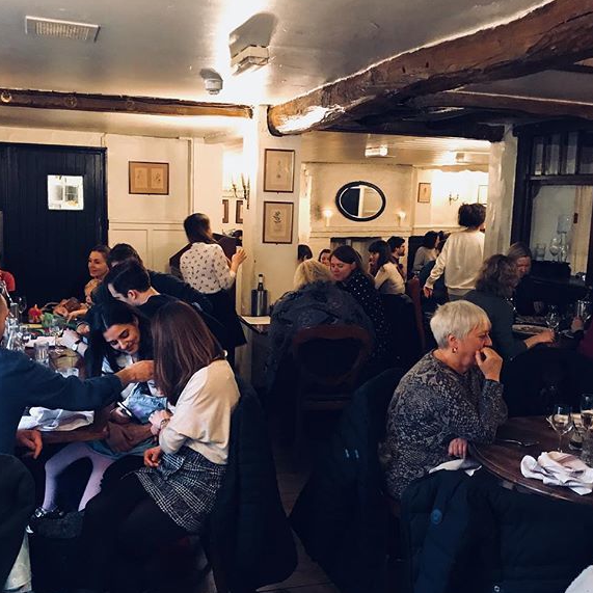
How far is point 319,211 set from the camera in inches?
473

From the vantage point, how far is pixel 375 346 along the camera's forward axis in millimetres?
4948

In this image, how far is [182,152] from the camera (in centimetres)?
812

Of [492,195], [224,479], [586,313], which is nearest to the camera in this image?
[224,479]

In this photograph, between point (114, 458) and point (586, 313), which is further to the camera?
point (586, 313)

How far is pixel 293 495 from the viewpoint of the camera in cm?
390

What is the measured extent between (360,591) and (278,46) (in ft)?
8.08

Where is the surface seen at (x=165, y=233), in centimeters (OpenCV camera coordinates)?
(-146, -71, 819)

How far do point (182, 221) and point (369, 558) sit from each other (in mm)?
5964

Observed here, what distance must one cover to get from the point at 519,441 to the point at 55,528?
173cm

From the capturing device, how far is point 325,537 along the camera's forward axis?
9.56ft

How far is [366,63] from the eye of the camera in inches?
154

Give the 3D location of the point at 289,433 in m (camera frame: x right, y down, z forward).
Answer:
(-0.05, 0.92, 4.90)

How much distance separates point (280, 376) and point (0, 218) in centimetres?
439

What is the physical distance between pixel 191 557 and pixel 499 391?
149 cm

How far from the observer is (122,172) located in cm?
796

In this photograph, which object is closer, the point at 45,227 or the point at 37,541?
the point at 37,541

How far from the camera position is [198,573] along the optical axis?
120 inches

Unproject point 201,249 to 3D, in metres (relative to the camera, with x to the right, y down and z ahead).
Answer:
(-0.70, -0.35, 5.45)

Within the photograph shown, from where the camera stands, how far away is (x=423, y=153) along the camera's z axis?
9822 millimetres

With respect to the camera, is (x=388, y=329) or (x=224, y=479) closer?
(x=224, y=479)

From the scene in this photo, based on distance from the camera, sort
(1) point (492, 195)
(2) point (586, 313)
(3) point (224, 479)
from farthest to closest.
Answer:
(1) point (492, 195) → (2) point (586, 313) → (3) point (224, 479)

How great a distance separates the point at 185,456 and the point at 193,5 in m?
1.72
